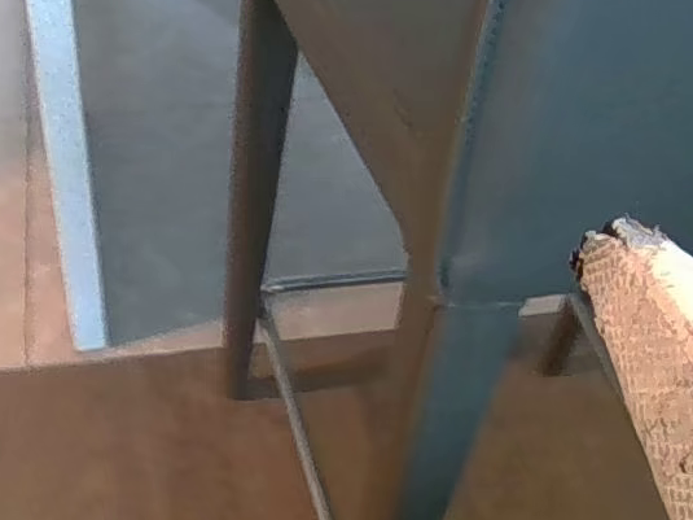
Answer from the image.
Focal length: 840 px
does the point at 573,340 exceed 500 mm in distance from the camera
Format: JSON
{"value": true}

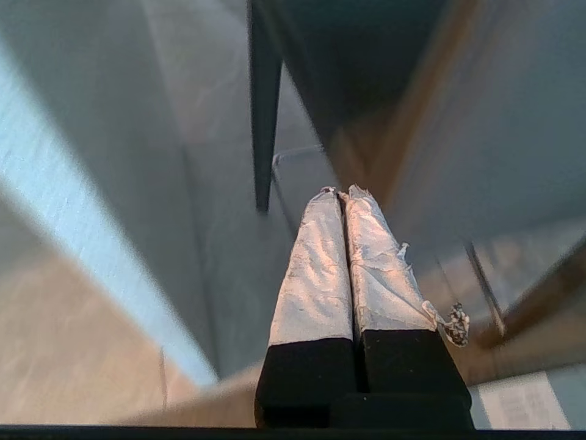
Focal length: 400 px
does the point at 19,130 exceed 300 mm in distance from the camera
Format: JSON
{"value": false}

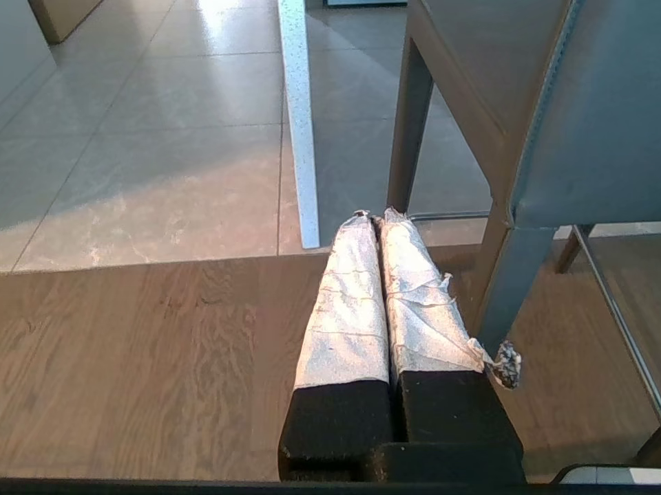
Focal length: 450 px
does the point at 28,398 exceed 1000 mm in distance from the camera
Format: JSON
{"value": false}

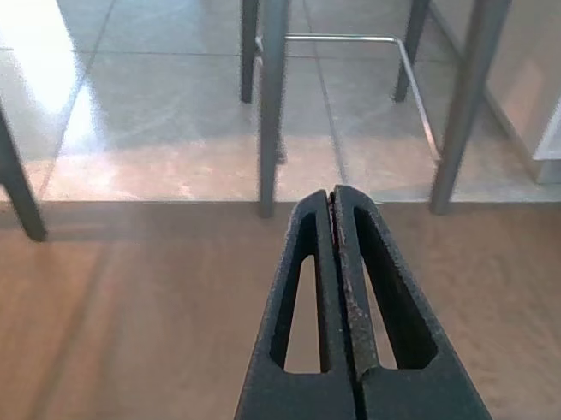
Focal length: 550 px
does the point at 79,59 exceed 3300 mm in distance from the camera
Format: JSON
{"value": false}

